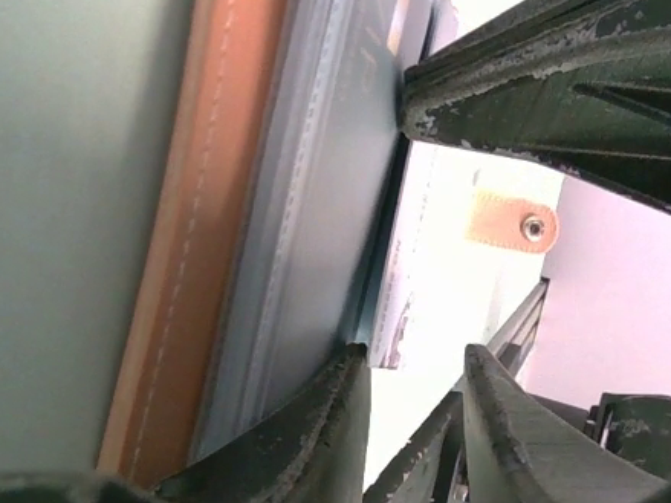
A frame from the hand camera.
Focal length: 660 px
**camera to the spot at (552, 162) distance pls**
13 centimeters

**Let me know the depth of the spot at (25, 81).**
7 centimeters

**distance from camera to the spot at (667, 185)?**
13 centimeters

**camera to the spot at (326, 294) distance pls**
13 centimeters

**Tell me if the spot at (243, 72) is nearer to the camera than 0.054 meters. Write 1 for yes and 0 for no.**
0

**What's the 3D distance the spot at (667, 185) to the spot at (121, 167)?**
11 centimeters

